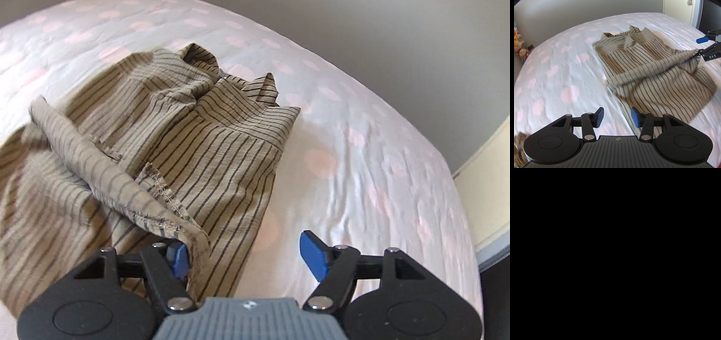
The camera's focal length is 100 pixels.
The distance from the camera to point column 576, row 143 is five centimetres.
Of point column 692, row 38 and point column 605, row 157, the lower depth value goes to point column 605, row 157.
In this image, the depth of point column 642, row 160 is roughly four centimetres.
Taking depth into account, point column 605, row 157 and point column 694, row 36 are eighty-six centimetres apart.
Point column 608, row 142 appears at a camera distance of six centimetres.
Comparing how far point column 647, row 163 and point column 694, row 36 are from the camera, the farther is point column 694, row 36.
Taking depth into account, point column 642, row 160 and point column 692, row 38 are seventy-six centimetres apart.
